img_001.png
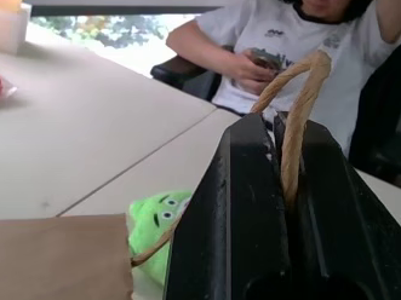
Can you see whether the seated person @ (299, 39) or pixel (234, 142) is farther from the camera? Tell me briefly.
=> The seated person @ (299, 39), I'd say.
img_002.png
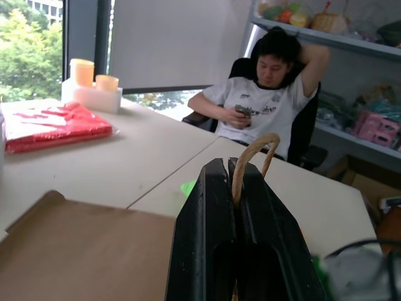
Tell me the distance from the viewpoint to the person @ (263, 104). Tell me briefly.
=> Looks like 115.1 cm.
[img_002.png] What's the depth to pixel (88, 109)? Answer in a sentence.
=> It's about 65.0 cm away.
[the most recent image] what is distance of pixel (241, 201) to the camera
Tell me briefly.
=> Depth: 6.8 cm.
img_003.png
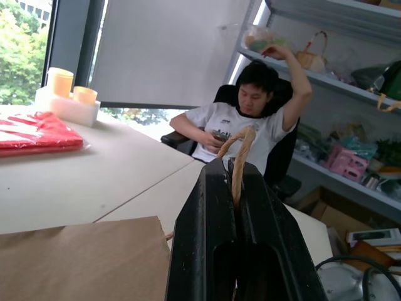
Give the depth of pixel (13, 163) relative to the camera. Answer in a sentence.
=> Pixel (13, 163) sits about 41.5 cm away.
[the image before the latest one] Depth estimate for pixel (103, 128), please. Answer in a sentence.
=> The camera is 52.7 cm from pixel (103, 128).
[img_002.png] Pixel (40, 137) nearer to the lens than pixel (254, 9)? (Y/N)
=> Y
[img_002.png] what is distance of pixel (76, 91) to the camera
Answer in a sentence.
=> It's about 62.3 cm away.
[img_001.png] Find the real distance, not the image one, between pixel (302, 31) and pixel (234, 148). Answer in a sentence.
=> That's roughly 114.8 cm.
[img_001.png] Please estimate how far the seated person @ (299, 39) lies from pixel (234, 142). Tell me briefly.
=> Around 113.3 cm, point to point.
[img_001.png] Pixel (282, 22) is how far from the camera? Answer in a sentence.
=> That's 117.6 cm.
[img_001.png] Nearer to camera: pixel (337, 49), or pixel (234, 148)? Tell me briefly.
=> Pixel (234, 148), by the look of it.
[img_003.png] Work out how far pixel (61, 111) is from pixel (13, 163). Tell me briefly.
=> Best guess: 24.2 cm.
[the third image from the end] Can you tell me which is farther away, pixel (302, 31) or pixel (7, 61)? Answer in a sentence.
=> Pixel (302, 31) lies farther out.
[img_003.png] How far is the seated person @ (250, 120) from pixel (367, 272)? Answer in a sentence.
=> The distance is about 99.6 cm.
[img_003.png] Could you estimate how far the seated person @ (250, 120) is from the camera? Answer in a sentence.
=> I'd estimate 121.0 cm.
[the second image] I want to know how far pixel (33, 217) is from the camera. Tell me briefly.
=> 27.5 cm from the camera.
